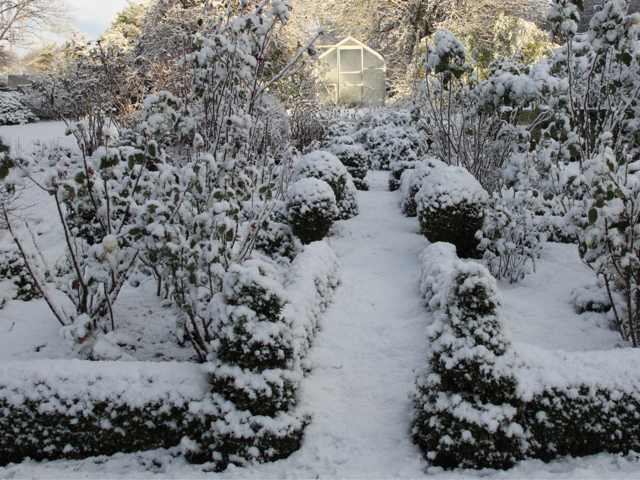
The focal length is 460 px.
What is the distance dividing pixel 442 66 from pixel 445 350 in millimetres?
3346

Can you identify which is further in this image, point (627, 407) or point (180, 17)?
point (180, 17)

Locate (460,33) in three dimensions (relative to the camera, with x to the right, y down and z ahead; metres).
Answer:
(5.87, -8.59, 18.68)

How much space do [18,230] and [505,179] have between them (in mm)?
5248

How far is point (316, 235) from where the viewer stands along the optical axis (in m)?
4.87

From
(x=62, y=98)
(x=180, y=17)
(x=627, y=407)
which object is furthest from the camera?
(x=180, y=17)

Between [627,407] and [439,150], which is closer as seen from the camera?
[627,407]

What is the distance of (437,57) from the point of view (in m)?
4.35

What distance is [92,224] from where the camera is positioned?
3.51 metres

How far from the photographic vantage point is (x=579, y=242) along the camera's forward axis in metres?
2.48

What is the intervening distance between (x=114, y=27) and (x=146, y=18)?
26.3ft

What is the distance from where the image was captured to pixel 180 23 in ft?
43.6

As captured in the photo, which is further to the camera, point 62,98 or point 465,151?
point 62,98

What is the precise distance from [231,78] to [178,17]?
40.2 feet

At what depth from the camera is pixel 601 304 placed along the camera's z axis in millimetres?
2971

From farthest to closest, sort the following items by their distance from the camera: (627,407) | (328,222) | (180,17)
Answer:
(180,17) > (328,222) > (627,407)

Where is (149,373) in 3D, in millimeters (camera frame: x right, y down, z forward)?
(-763, 607, 2222)

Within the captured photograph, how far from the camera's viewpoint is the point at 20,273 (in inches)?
153

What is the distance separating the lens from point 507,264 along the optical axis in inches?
146

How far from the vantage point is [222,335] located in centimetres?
211

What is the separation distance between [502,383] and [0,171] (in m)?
2.37

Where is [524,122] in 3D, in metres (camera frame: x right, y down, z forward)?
(4.22, -2.42, 9.07)

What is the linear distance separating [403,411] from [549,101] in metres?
3.24
